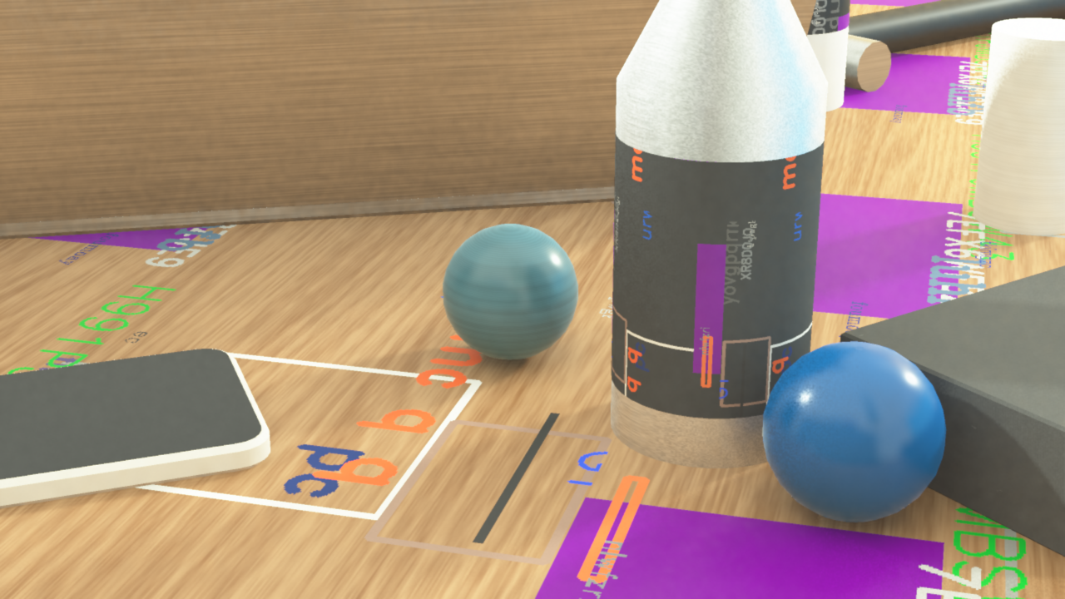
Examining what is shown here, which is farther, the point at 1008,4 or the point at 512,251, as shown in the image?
the point at 1008,4

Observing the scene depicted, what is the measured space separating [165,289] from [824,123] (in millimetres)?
256

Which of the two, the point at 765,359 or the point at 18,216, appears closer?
the point at 765,359

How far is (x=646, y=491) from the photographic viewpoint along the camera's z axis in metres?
0.42

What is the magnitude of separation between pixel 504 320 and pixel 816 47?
360 millimetres

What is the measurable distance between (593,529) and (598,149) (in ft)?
0.86

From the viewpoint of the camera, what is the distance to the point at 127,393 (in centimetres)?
46.0

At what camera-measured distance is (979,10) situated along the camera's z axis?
945 millimetres

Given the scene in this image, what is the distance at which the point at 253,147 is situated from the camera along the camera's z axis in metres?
0.60

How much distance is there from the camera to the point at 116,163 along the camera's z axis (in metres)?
0.60

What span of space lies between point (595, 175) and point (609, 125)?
0.03m

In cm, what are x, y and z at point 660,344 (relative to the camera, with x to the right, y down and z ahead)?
(3.4, 1.2, 42.5)

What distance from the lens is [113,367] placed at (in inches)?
18.80

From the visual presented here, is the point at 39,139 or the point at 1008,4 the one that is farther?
the point at 1008,4

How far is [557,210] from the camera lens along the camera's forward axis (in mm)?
646

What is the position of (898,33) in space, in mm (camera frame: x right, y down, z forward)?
(208, -151, 903)

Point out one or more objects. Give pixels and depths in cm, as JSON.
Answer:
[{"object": "ball", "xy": [854, 431], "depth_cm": 38.0}]

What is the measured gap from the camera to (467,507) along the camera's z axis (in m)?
0.41
